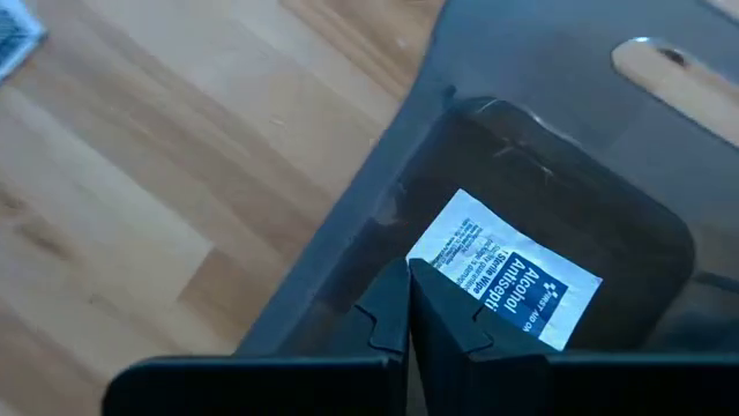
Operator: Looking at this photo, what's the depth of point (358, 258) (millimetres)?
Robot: Roughly 167 millimeters.
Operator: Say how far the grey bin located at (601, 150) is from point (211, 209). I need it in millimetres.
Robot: I'd say 173 millimeters.
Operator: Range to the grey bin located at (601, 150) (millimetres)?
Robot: Somewhere near 154 millimeters.
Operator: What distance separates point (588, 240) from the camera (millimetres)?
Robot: Roughly 154 millimeters from the viewpoint.
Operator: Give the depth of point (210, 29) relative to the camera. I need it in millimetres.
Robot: 171 millimeters or so.
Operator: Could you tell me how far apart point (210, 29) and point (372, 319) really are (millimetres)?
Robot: It's about 164 millimeters.
